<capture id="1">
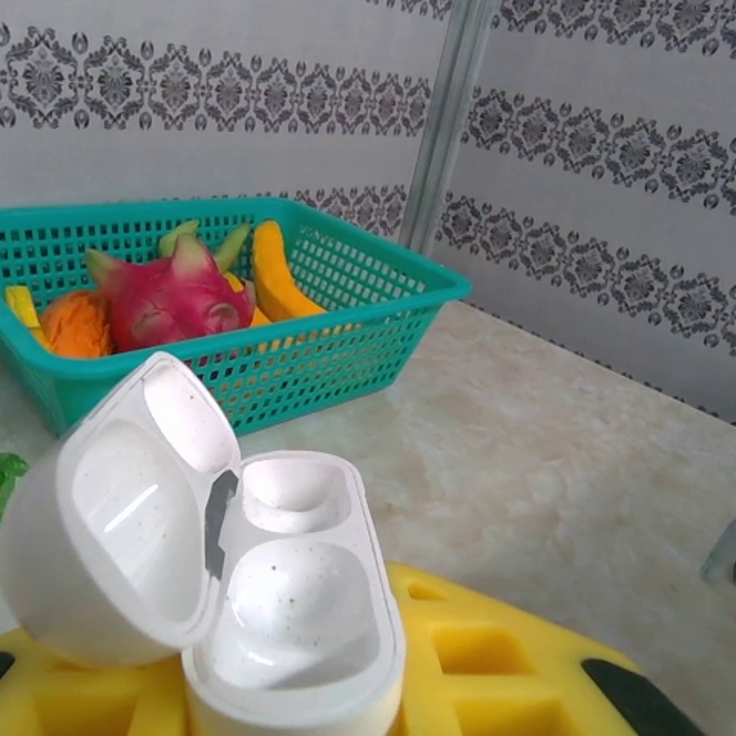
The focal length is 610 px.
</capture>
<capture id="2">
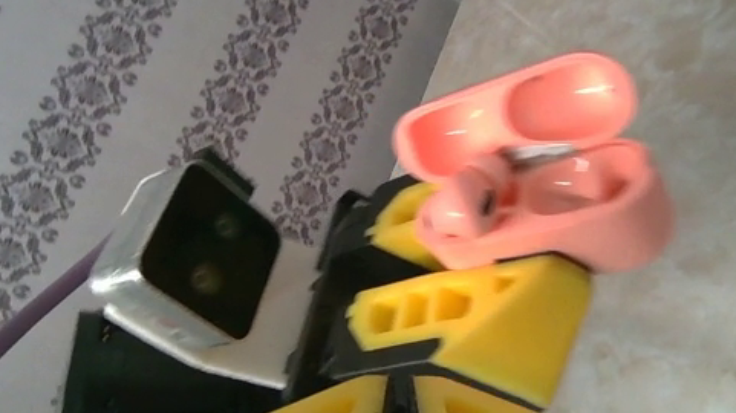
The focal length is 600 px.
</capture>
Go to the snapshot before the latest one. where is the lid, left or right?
left
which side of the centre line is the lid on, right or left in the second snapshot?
right
